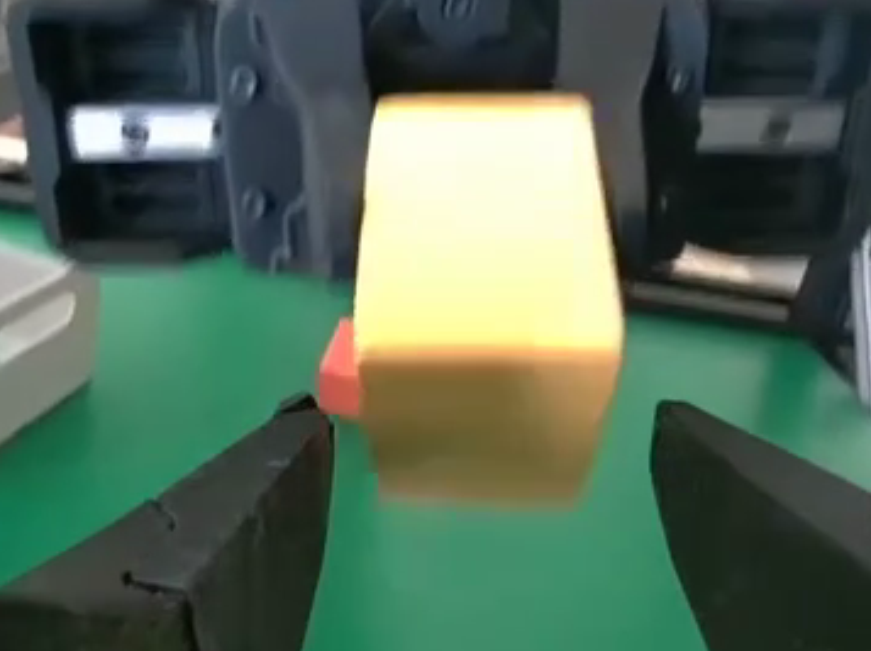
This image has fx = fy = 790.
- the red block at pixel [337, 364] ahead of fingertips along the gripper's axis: 31.6cm.
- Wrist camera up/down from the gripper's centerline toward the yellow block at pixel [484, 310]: Up.
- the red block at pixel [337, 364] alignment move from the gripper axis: Left 6.1cm, down 13.7cm.
